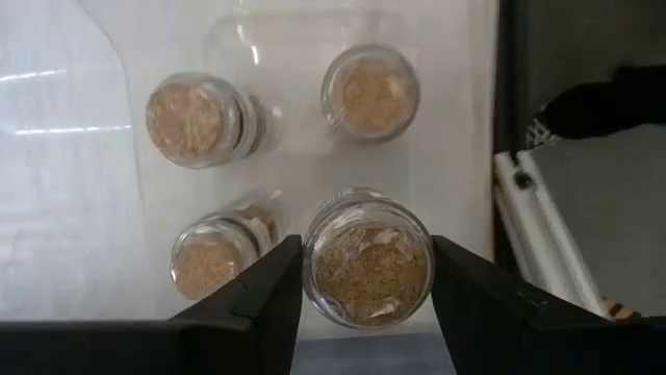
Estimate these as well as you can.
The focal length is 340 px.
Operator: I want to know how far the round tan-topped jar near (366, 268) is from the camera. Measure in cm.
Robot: 9.1 cm.
